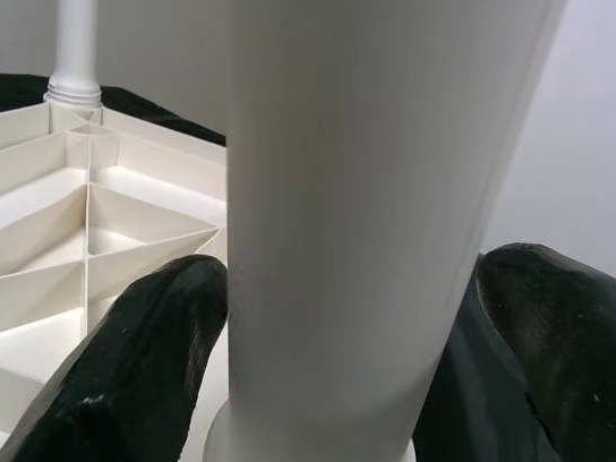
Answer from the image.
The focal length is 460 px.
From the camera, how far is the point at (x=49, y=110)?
16.8 inches
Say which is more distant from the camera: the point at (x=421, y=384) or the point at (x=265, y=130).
The point at (x=421, y=384)
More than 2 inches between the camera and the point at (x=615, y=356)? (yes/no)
Yes
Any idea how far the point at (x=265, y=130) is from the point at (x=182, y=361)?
1.6 inches
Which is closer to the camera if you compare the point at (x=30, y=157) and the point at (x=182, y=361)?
The point at (x=182, y=361)
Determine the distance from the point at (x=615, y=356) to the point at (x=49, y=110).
18.9 inches
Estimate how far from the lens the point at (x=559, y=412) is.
2.8 inches
